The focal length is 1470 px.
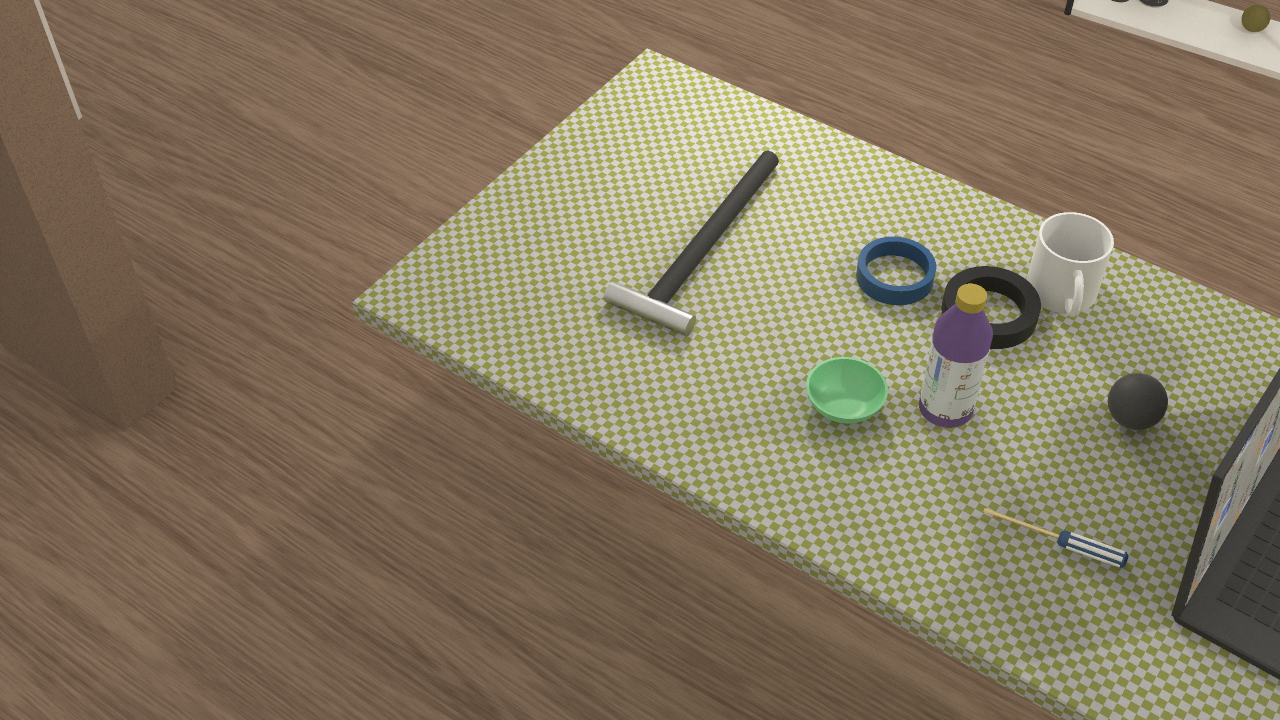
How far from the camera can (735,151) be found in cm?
193.0

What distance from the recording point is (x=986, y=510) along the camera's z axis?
153.1cm

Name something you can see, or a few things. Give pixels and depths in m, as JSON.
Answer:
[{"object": "ball", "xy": [1137, 401], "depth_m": 1.572}, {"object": "bowl", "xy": [846, 389], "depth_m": 1.652}]

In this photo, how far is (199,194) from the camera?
281.7 cm

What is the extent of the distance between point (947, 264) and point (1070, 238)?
14.6 cm

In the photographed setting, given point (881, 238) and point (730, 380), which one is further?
point (881, 238)

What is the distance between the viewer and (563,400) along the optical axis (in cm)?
164.9

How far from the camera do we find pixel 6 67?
1921 mm

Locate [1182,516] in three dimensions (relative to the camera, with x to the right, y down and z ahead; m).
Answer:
(0.568, 0.164, 1.538)

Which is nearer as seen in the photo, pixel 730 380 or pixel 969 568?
pixel 969 568

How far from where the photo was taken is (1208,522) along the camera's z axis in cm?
133.7

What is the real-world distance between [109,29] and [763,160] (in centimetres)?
189.0

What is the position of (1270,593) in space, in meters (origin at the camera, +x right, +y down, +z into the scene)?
(0.627, 0.232, 1.461)

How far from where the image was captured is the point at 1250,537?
59.27 inches

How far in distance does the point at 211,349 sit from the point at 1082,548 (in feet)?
5.273

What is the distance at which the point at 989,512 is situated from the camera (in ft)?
5.021

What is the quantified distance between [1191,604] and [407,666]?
1.135 m

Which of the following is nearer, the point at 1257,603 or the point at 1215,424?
the point at 1257,603
